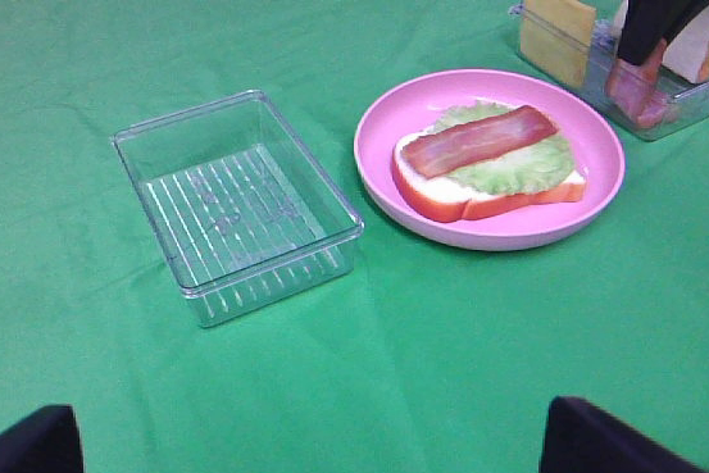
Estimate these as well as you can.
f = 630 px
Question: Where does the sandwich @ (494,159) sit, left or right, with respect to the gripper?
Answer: Right.

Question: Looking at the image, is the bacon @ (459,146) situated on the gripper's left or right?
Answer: Right.

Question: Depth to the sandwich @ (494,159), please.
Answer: 19.8 inches.

